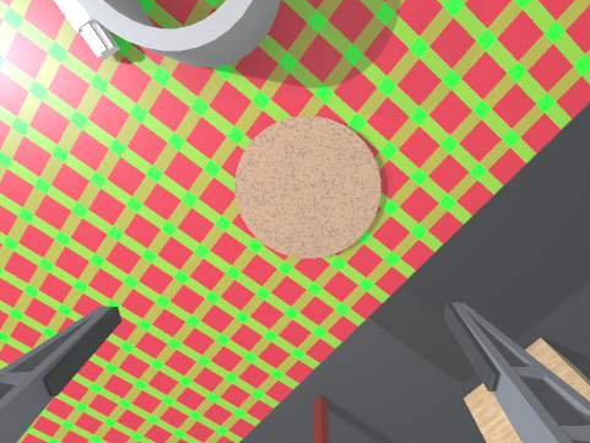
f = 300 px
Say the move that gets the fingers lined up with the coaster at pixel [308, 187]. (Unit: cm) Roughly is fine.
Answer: To aim the arm at the coaster, jog it 1 cm right and 1 cm up.
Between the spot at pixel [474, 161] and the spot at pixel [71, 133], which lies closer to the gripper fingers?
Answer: Looking at the spot at pixel [474, 161] and the spot at pixel [71, 133], the one closer to the robot's fingers is the spot at pixel [474, 161].
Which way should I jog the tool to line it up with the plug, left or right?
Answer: Relative to my fingers, the plug is on my left.
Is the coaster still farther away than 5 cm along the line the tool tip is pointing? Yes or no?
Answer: Yes.
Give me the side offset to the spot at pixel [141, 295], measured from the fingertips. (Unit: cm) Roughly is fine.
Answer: The horizontal offset in the image from the tool tip to the spot at pixel [141, 295] is 12 cm left.
